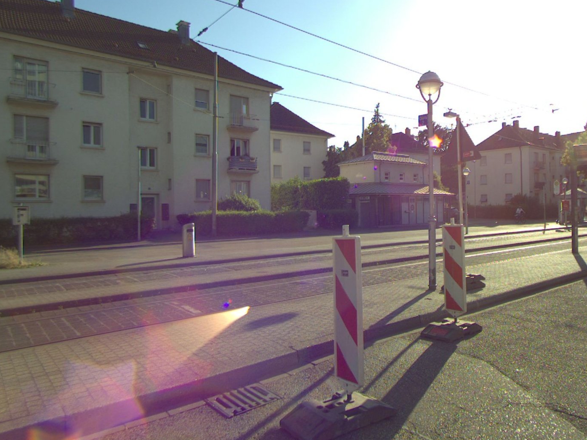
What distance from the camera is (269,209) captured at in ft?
103

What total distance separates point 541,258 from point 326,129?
42.5 meters

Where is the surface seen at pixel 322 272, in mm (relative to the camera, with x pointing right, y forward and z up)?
(725, 10287, -1213)

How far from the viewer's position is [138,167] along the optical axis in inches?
862

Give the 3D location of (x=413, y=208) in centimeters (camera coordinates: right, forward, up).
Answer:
(1017, 3500, 92)

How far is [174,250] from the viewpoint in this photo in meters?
16.9

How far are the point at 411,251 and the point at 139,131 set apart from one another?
1961cm

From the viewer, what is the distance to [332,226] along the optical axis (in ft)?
98.0

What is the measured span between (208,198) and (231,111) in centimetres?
600

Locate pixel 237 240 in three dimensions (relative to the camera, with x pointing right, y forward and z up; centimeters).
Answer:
(-275, 2152, -98)

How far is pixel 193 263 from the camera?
12.8m

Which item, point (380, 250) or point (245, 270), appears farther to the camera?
point (380, 250)

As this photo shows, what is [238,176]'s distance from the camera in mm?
29940

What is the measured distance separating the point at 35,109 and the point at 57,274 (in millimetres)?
15891

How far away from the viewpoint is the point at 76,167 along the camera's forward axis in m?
24.2

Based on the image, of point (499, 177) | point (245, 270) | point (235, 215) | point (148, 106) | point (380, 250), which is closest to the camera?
point (245, 270)

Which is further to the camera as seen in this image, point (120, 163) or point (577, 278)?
point (120, 163)

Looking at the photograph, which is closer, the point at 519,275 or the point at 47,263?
the point at 519,275

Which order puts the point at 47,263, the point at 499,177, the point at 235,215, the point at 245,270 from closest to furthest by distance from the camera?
the point at 245,270
the point at 47,263
the point at 235,215
the point at 499,177

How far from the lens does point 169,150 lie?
27.4m

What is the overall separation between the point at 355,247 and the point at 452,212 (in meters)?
30.5

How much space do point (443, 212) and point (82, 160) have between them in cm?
2839

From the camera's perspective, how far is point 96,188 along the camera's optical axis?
25.0 meters
